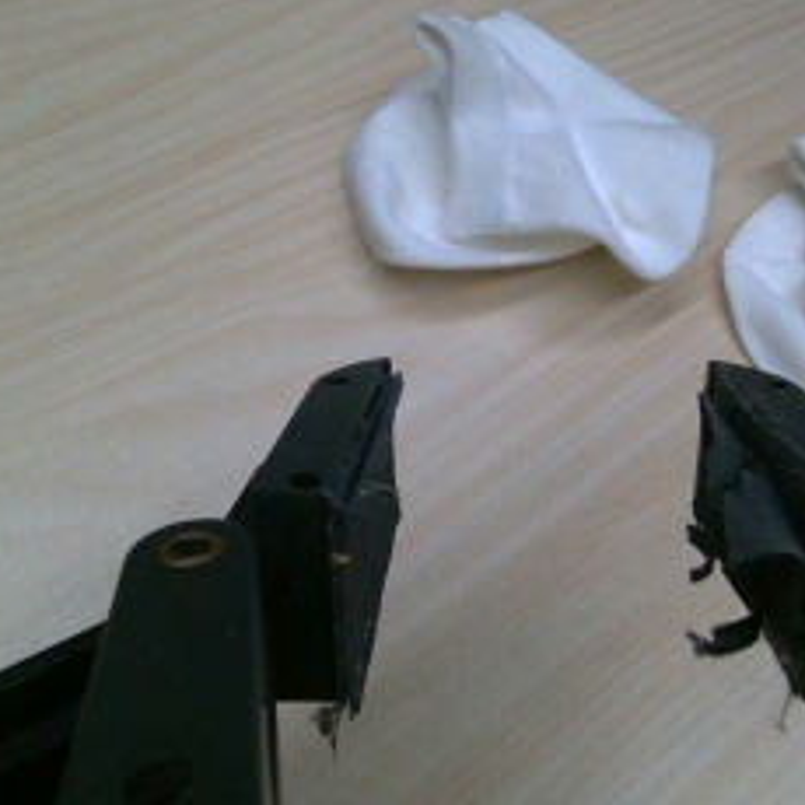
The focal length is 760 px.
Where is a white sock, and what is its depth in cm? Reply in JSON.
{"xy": [519, 166], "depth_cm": 19.2}
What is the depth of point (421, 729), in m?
0.138
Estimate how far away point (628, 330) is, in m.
0.195
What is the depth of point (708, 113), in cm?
24.9
